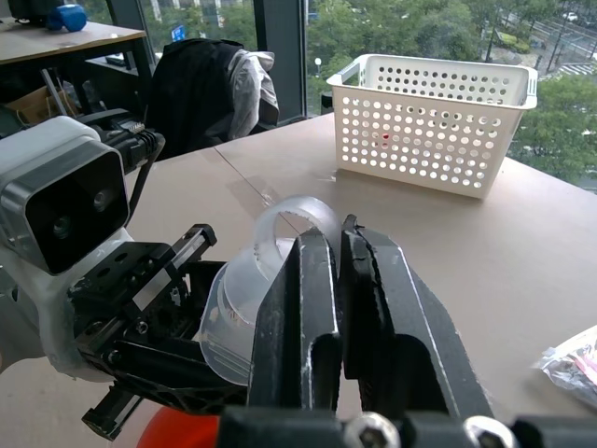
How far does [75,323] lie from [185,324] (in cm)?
4.4

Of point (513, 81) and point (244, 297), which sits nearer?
point (244, 297)

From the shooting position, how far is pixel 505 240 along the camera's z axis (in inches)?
16.08

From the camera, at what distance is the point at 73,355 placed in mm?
148

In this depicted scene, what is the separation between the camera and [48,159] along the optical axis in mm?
131

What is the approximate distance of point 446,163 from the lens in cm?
46.7

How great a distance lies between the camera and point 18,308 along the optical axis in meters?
0.15

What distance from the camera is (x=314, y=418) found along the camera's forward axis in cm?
4.9

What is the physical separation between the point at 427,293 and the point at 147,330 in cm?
11.7

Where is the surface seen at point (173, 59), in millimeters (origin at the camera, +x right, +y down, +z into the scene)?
(-329, -458, 1012)

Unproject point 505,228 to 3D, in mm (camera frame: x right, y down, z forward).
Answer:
(245, 3, 425)

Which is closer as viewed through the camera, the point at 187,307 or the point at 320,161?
the point at 187,307

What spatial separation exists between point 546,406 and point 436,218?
233mm

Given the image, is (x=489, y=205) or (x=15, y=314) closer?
(x=15, y=314)

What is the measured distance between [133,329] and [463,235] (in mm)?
378

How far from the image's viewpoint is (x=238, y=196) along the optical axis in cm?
49.8

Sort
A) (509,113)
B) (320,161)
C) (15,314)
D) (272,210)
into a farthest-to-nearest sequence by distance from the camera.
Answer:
(320,161) → (509,113) → (15,314) → (272,210)

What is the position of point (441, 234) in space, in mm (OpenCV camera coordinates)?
(170, 10, 422)

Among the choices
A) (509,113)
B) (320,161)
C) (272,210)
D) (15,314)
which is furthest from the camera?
(320,161)

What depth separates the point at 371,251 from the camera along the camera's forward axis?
7.8 centimetres

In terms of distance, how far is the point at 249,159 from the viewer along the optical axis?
587mm

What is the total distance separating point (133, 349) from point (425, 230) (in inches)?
14.46

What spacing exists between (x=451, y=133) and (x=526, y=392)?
294mm
